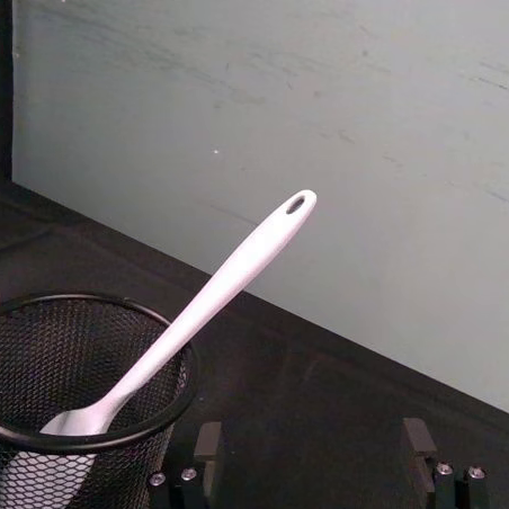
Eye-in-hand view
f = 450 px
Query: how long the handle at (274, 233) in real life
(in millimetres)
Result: 127 millimetres
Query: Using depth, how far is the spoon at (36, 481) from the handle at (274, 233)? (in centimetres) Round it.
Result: 12 centimetres
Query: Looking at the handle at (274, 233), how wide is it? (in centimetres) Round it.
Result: 1 centimetre
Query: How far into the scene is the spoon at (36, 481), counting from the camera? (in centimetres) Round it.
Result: 15 centimetres
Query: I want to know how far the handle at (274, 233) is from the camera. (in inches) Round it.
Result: 7 inches
